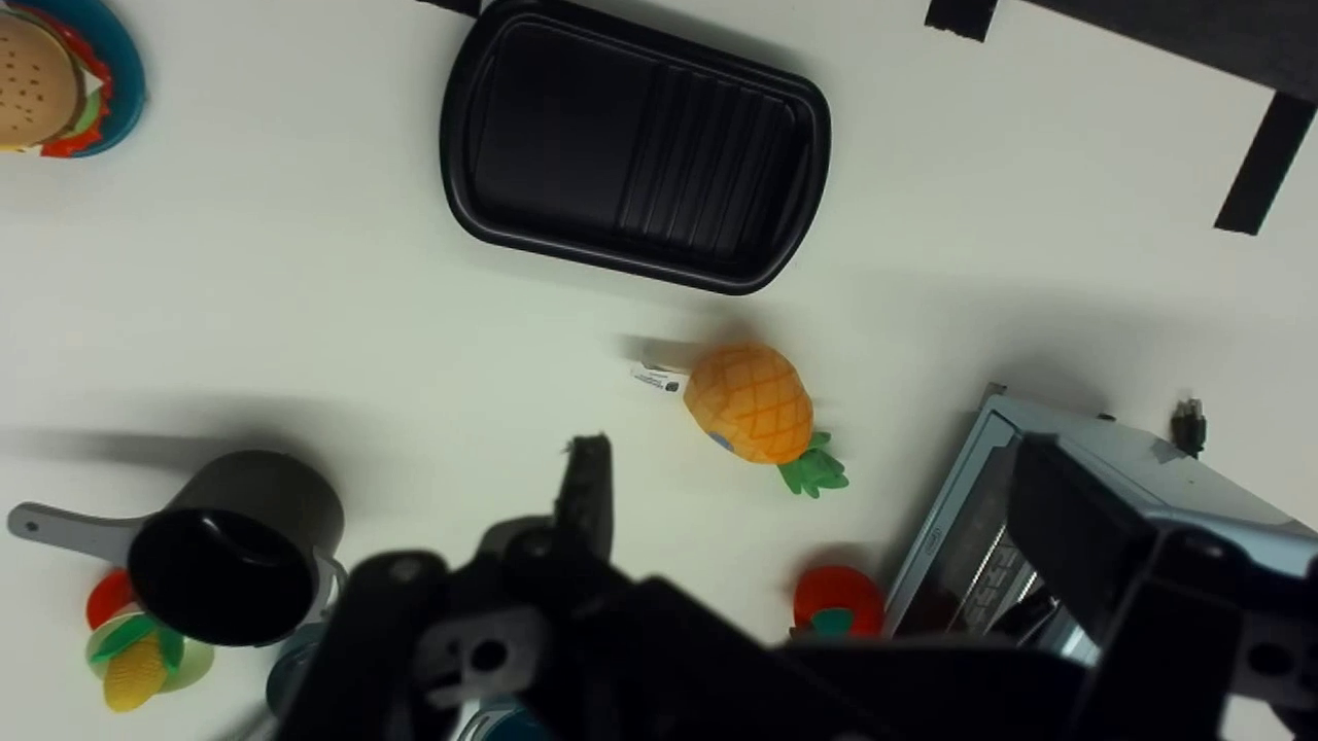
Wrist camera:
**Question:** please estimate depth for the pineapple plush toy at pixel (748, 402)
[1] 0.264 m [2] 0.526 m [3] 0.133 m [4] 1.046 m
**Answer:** [2]

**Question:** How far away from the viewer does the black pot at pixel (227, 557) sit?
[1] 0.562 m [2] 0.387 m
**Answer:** [1]

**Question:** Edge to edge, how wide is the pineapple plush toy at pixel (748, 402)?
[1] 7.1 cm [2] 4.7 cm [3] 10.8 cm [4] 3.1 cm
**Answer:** [1]

